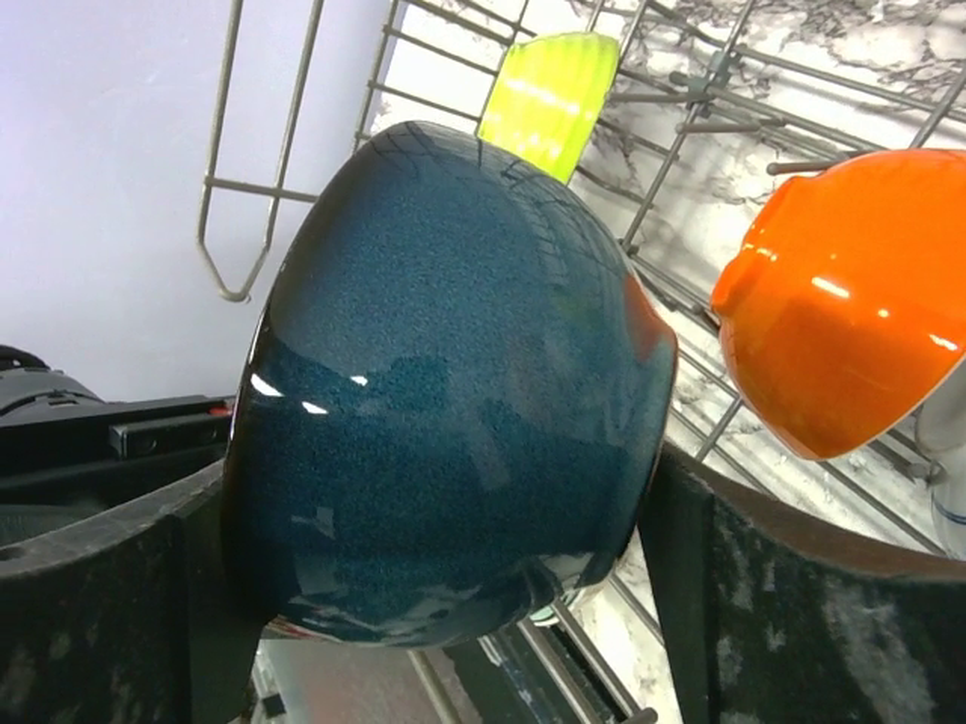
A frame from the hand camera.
Question: In the direction the gripper is pointing, how far off is the orange bowl at (839, 297) in m? Number only.
Answer: 0.049

Question: Compute the distance along the gripper's forward axis from the finger tips to the lime green bowl at (554, 79). (in m) Number only.
Answer: 0.229

Question: What's the distance to the dark teal bowl at (455, 398) from the camera position in m? Number only.
Answer: 0.091

